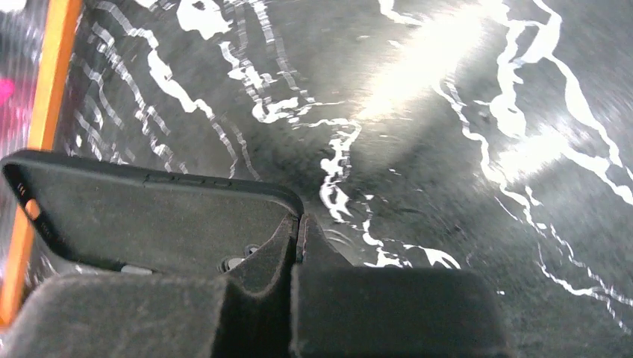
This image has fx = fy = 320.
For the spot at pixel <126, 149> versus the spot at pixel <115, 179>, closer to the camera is the spot at pixel <115, 179>.
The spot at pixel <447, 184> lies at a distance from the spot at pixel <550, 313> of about 9.2 cm.
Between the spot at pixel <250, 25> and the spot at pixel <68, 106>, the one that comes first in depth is the spot at pixel <250, 25>.
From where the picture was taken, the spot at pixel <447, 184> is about 18.0 cm away.
